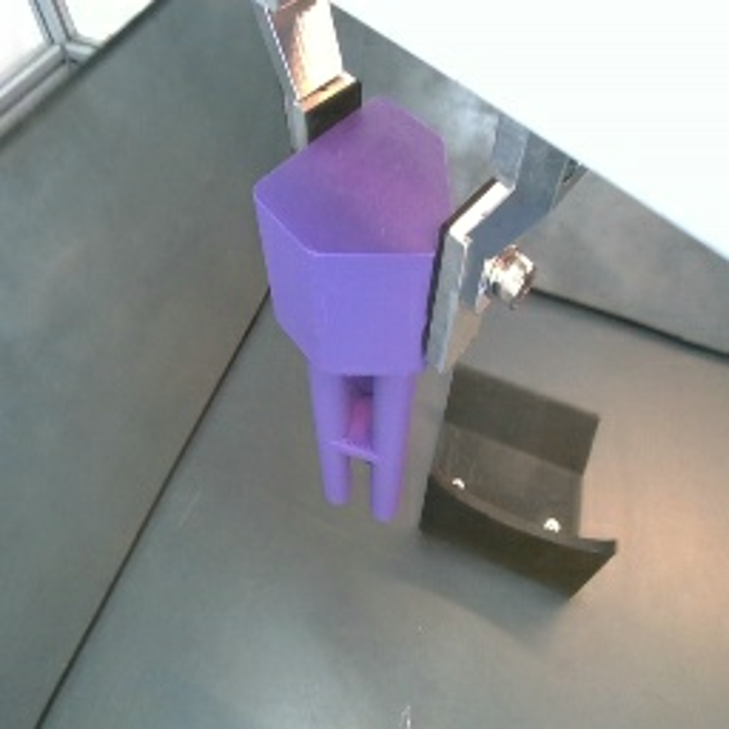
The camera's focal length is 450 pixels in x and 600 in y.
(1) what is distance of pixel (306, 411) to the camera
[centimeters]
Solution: ~41.2 centimeters
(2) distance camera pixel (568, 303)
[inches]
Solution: ~18.3 inches
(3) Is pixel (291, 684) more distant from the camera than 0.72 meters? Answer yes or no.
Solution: no
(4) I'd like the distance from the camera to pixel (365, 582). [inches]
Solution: ~13.5 inches
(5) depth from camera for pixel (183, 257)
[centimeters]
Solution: ~40.9 centimeters
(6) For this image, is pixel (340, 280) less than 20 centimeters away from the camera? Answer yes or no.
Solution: yes
